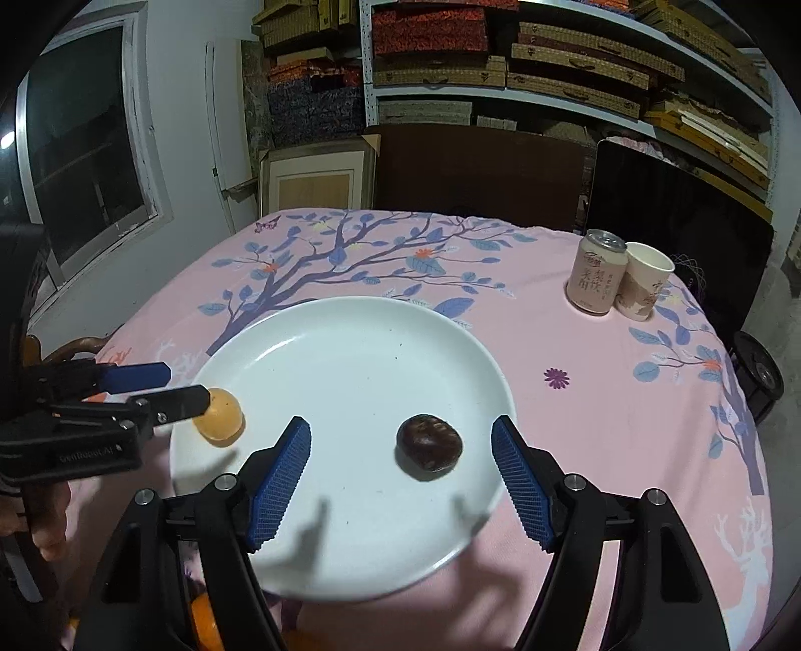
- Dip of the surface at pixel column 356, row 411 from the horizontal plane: 1°
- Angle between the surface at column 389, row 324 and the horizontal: 40°
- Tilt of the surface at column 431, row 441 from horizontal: 4°
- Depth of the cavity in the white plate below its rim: 3 centimetres
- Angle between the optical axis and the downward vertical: 50°
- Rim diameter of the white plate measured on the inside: 25 centimetres
